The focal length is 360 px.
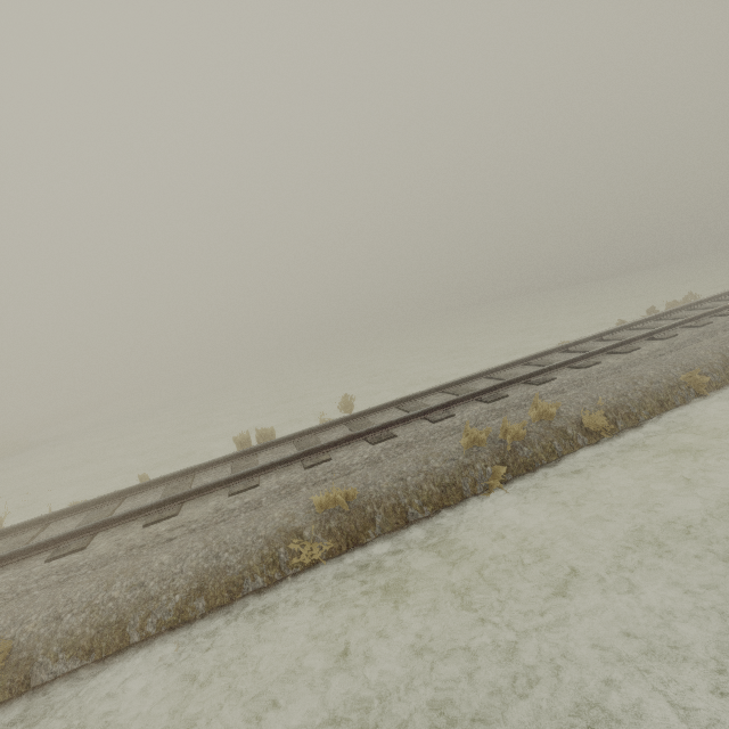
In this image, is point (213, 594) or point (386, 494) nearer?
point (213, 594)

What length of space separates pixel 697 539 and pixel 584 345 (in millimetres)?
7689

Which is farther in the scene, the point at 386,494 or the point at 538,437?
the point at 538,437

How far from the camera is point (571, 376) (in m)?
8.62

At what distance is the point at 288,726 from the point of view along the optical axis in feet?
12.2

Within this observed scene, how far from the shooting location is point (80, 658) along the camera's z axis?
14.6 feet

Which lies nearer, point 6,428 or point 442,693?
point 442,693

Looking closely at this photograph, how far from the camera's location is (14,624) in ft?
15.6

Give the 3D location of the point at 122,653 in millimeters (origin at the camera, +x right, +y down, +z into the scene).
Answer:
(-3009, 3590, 4531)

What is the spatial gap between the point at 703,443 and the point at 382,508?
620cm

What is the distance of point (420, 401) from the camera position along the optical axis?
9727 millimetres

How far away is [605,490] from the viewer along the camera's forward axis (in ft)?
20.2

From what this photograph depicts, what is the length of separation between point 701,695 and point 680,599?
1.08 metres

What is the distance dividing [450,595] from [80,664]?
4656 mm

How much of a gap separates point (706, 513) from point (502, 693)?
3997 millimetres

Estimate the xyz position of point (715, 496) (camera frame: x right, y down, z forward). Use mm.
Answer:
(5238, 1961, 5434)

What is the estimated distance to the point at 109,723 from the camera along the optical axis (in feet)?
13.5

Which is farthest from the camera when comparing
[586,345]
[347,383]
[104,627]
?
[347,383]

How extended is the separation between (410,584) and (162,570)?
353 cm

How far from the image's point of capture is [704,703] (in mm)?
3080

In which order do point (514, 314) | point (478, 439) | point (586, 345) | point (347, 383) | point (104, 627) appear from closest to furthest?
point (104, 627)
point (478, 439)
point (586, 345)
point (347, 383)
point (514, 314)
